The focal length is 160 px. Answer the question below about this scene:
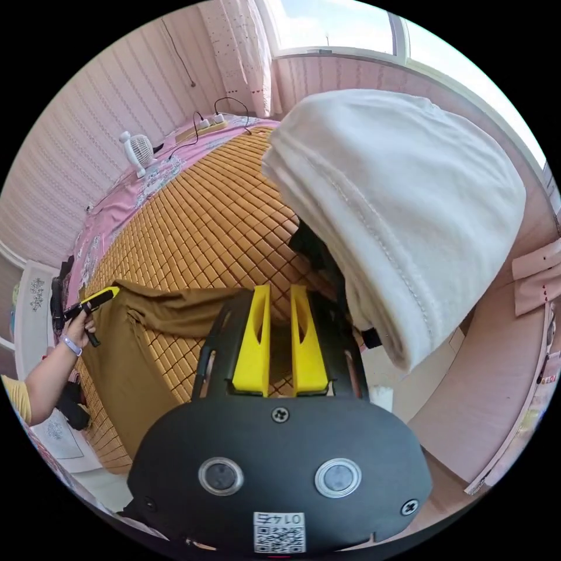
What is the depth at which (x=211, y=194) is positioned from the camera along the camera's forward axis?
42.8 centimetres

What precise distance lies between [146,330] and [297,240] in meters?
0.44

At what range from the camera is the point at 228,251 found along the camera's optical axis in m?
0.35

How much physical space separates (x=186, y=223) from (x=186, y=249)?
0.326 feet

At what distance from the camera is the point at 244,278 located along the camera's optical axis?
0.32 metres

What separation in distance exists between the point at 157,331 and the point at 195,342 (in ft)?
0.42

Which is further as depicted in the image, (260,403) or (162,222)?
(162,222)

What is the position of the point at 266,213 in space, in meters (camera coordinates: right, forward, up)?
(-0.036, 0.364, 0.172)

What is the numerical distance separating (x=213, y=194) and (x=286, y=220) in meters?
0.27

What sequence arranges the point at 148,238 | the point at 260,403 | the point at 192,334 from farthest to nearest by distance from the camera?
the point at 148,238
the point at 192,334
the point at 260,403

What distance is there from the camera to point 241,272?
330 millimetres

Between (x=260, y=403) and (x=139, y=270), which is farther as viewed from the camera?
(x=139, y=270)

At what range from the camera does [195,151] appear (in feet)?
1.94

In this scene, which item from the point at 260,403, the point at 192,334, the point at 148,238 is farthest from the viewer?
the point at 148,238

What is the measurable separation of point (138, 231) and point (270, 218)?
540mm

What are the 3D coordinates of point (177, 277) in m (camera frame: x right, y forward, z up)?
(-0.260, 0.362, 0.023)

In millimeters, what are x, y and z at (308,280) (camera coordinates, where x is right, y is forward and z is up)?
(51, 302, 11)

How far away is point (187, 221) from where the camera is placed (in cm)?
41.3

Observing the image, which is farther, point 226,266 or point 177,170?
point 177,170

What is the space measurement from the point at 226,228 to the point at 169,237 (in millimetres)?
206

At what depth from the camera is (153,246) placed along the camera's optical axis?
0.42 m

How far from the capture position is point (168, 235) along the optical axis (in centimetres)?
41.5

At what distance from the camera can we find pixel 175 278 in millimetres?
362
